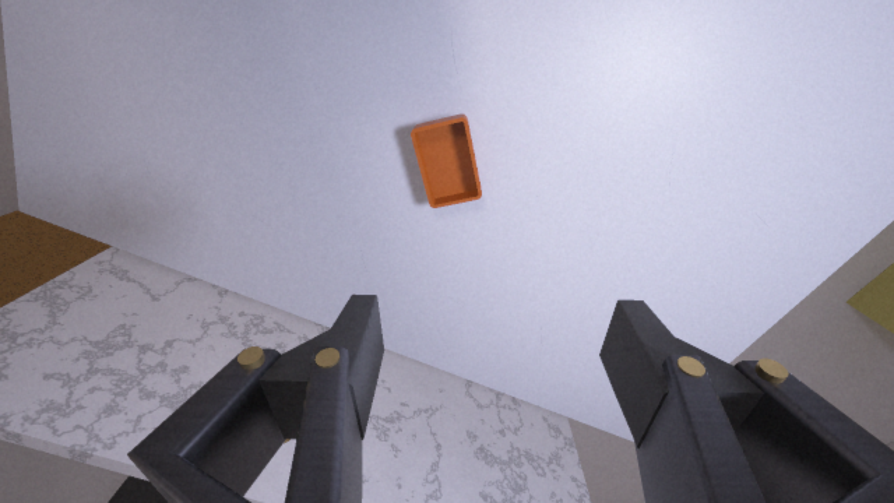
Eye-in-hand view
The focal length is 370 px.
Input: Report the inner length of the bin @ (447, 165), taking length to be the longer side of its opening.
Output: About 66 millimeters.
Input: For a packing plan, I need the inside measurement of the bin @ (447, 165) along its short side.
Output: About 43 millimeters.
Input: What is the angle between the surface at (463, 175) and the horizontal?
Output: About 0°.
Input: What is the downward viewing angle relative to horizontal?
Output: About 62°.
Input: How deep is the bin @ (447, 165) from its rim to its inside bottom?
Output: About 19 millimeters.
